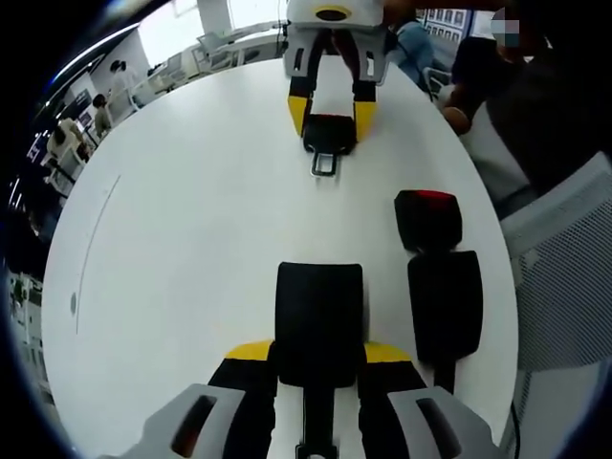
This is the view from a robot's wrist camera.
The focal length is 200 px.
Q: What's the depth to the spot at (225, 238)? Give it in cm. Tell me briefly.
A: Looks like 16.0 centimetres.
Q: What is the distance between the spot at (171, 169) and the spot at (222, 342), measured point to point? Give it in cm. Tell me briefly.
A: Around 22.0 centimetres, point to point.
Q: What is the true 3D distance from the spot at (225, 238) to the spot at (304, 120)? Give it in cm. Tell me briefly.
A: Close to 14.7 centimetres.
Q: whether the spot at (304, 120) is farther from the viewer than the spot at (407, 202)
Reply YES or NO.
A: YES
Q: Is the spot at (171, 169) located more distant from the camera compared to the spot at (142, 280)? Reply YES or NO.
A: YES
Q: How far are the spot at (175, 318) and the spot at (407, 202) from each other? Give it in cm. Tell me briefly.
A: About 20.9 centimetres, straight-line.
